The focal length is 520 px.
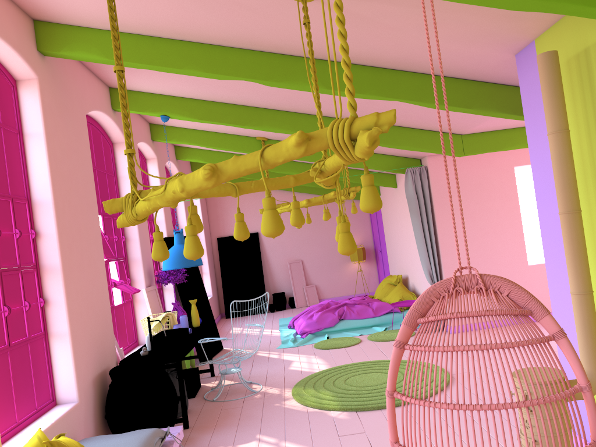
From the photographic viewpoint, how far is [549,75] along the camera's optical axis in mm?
3218

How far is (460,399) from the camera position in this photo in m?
5.31

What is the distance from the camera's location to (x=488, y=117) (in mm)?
5872

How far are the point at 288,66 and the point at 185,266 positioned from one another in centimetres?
294

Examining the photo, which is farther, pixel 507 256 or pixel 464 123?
pixel 507 256

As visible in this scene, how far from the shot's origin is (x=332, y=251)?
568 inches

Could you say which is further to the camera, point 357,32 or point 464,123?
point 464,123

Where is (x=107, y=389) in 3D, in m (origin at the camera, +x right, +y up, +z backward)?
(-1.92, -1.62, -5.22)

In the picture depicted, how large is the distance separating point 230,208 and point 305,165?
4.22 metres

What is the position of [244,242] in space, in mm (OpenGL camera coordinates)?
(-1473, -358, -14279)

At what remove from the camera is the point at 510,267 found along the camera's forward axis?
334 inches

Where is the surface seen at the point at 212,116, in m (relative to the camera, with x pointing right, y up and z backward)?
(-1.10, 1.47, -6.68)

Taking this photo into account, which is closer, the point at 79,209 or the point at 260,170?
the point at 260,170

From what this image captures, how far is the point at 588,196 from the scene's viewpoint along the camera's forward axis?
3.37m

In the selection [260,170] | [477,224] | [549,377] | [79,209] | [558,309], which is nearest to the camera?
[260,170]

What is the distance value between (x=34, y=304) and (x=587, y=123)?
173 inches

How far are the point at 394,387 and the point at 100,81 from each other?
5607 mm

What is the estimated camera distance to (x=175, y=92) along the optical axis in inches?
256

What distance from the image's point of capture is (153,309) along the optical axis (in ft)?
23.4

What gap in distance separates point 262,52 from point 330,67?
101 inches

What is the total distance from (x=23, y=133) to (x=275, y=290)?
1028cm

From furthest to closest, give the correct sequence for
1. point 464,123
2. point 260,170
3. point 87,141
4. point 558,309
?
point 464,123, point 87,141, point 558,309, point 260,170

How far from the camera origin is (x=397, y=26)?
12.6ft
